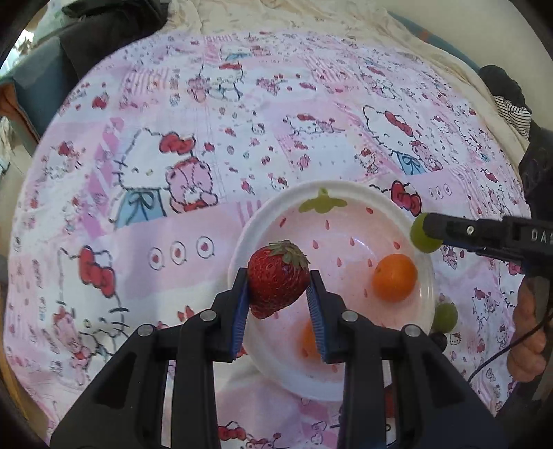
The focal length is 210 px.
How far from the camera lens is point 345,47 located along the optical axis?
1.462 feet

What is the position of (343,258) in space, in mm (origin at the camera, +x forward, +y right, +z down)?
(195, 62, 35)

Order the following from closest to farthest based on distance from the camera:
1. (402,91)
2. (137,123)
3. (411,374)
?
(411,374) → (137,123) → (402,91)

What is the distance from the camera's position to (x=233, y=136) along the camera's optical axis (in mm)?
222

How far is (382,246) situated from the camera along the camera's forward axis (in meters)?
0.202

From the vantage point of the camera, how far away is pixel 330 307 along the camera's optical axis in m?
0.083

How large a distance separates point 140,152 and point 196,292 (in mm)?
164

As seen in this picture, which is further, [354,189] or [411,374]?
[354,189]

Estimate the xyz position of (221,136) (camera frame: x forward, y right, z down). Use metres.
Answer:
(0.218, -0.063, -0.095)

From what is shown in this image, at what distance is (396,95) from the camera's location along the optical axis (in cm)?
33.2

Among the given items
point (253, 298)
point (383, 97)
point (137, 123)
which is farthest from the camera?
point (383, 97)

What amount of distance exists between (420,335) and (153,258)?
0.182 metres

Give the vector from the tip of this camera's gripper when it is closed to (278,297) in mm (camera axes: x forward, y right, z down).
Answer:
(-29, 1, 3)

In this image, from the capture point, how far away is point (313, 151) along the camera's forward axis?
226 millimetres

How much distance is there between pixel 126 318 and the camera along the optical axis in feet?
0.420

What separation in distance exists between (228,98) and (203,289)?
24.6cm

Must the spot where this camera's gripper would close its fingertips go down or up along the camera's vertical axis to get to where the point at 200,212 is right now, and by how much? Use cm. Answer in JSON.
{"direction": "up", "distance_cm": 4.3}

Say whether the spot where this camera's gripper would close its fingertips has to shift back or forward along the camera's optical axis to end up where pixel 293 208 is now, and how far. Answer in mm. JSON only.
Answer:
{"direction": "forward", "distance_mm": 61}

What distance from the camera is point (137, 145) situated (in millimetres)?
194

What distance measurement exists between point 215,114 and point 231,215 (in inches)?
5.77

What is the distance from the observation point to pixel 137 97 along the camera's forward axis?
218 millimetres

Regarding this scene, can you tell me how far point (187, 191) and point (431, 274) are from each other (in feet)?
0.824

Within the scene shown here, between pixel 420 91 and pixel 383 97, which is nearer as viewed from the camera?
pixel 383 97

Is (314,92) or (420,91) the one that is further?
(420,91)

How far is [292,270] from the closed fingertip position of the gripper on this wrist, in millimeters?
32

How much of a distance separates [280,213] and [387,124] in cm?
23.7

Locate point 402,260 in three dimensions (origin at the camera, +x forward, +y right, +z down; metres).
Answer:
(0.162, 0.110, 0.034)
